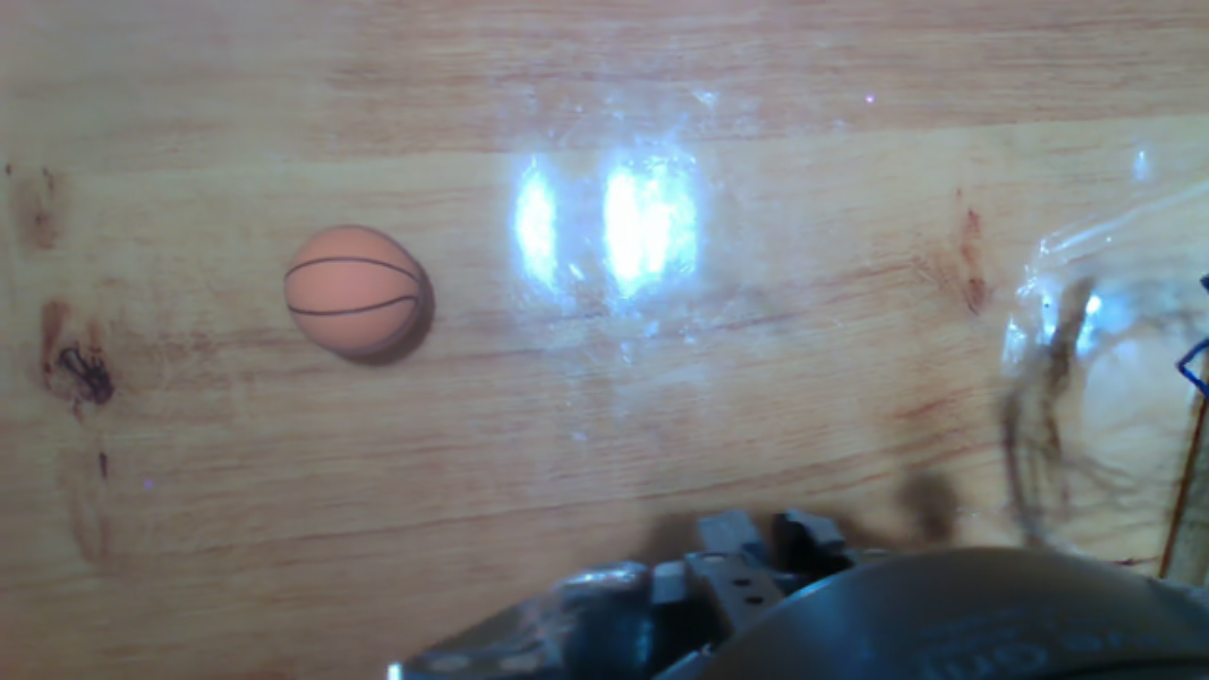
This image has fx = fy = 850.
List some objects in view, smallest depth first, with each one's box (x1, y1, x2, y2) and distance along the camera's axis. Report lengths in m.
- orange toy basketball: [285, 227, 425, 357]; 0.373 m
- clear plastic bag: [1001, 181, 1209, 561]; 0.420 m

